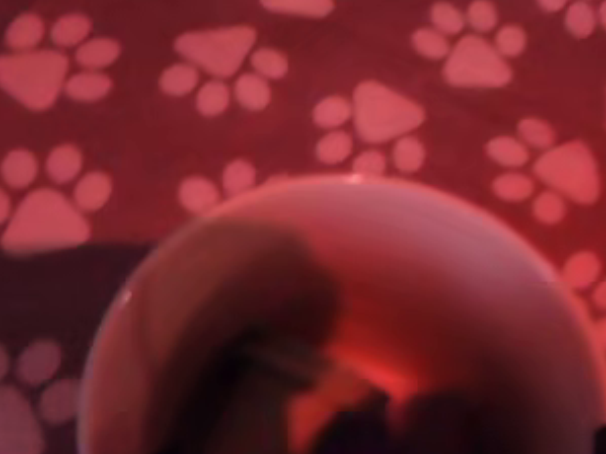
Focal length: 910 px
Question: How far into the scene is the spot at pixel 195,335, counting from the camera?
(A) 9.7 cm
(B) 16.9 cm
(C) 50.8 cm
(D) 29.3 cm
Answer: (B) 16.9 cm

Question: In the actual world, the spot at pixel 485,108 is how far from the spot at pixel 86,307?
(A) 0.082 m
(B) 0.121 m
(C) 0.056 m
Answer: (B) 0.121 m

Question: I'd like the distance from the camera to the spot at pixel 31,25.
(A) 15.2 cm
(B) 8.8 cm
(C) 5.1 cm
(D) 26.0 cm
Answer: (D) 26.0 cm

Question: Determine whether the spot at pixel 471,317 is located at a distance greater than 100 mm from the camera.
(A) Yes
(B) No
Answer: (A) Yes

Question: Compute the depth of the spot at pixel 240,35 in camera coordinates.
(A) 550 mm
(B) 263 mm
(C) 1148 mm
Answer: (B) 263 mm

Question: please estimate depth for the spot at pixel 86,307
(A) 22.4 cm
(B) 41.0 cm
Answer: (A) 22.4 cm

